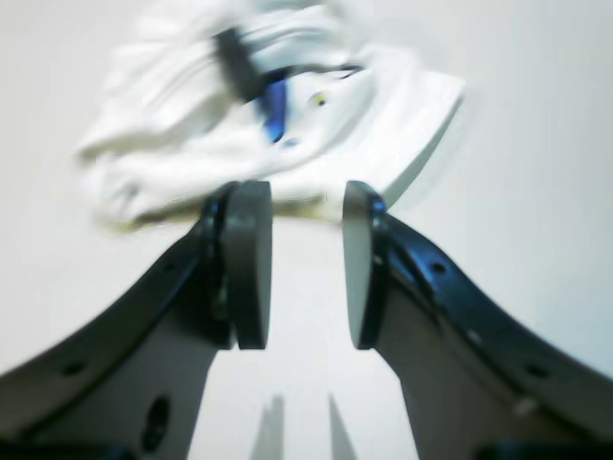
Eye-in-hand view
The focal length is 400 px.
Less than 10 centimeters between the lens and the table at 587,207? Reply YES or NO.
NO

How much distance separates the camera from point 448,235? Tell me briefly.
Point 448,235 appears at a camera distance of 24.1 centimeters.

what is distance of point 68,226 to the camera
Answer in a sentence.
As far as I can tell, point 68,226 is 26.5 centimeters from the camera.

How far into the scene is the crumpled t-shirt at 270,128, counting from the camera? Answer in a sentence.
The distance between the camera and the crumpled t-shirt at 270,128 comes out to 25.9 centimeters.

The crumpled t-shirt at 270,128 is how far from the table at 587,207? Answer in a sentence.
The table at 587,207 and the crumpled t-shirt at 270,128 are 20.8 centimeters apart.

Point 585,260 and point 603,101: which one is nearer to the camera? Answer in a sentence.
In the comparison between point 585,260 and point 603,101, the closer to the camera is point 585,260.

